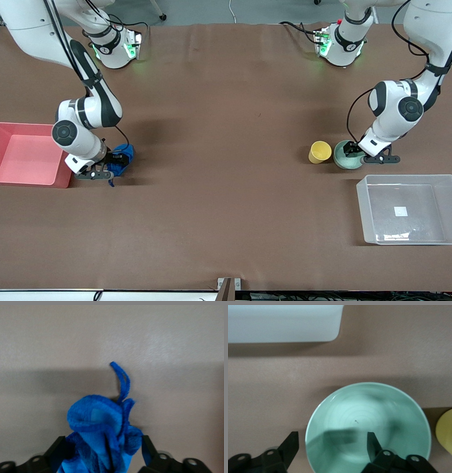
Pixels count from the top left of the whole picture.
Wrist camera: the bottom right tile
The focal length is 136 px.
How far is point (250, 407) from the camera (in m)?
0.17
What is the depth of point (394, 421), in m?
0.17
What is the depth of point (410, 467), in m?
0.09
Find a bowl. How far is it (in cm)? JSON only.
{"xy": [368, 417], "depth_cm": 17.1}
